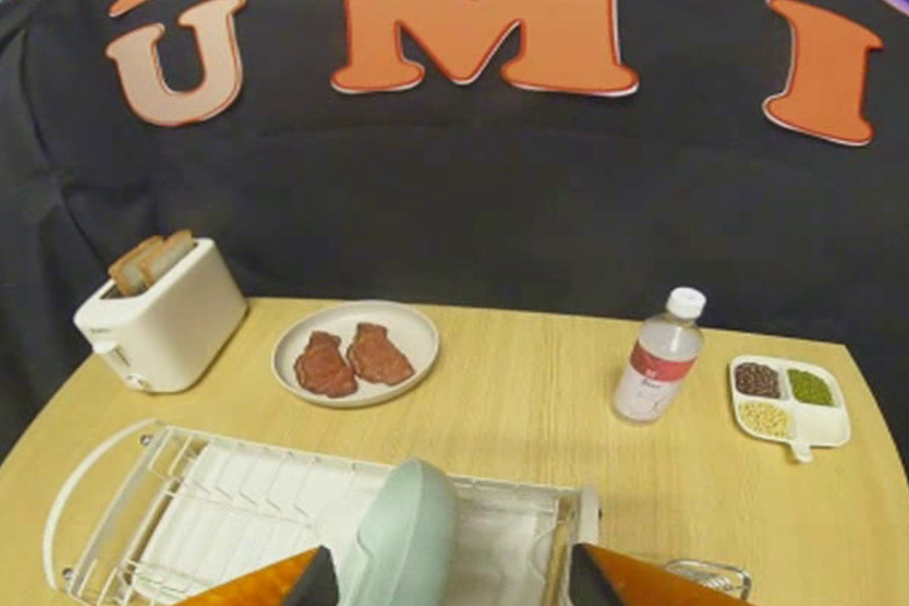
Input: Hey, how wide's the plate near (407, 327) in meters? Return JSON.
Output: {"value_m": 0.211}
